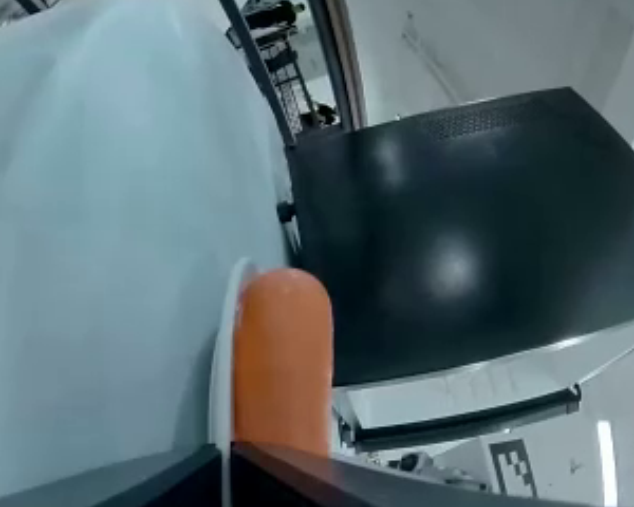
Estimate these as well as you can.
the spot at (489,307)/the spot at (320,379) closer to camera: The spot at (320,379).
the spot at (349,362) distance to camera: 11.5 inches.
depth reading for the spot at (303,170): 16.9 inches.
closer to camera (the spot at (455,161) vs the spot at (421,309)): The spot at (421,309).
the spot at (408,379) depth from viewpoint: 11.1 inches.
